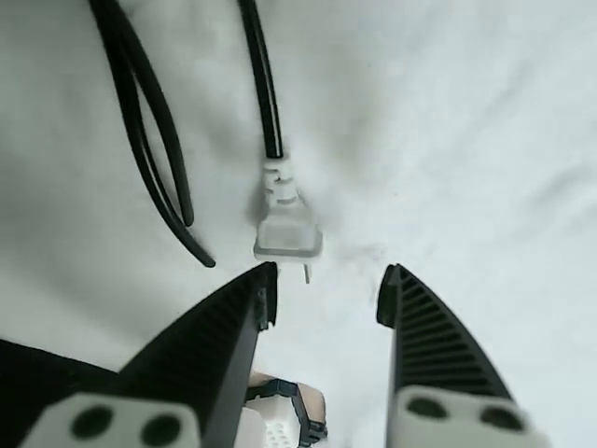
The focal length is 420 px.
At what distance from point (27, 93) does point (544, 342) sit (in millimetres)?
214

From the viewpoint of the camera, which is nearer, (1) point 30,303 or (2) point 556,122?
(2) point 556,122

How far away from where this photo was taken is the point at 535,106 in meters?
0.11

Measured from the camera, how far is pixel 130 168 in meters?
0.14

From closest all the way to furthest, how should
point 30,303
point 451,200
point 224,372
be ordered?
point 224,372 → point 451,200 → point 30,303

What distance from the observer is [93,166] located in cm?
14.1

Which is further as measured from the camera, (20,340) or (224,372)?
(20,340)

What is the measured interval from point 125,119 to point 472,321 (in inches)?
6.03

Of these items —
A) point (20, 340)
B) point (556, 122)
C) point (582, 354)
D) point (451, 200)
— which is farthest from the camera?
point (20, 340)

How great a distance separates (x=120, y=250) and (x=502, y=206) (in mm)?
141

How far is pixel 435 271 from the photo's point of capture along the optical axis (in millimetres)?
158

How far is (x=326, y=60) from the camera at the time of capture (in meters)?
0.11

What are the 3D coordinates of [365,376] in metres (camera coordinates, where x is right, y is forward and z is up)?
(0.038, 0.224, -0.083)

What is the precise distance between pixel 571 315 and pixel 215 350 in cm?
14.7

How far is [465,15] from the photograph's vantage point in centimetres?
9.6

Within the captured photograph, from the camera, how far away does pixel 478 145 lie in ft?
0.39

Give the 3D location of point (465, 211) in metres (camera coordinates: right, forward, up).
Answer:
(0.055, 0.136, 0.002)

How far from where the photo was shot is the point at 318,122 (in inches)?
4.72

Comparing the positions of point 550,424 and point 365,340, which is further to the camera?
point 550,424

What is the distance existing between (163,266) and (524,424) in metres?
0.14

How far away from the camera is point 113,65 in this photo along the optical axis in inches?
4.39

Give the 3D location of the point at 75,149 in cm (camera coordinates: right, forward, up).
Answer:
(-7.0, 13.7, 2.2)

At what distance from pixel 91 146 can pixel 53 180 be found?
0.03m
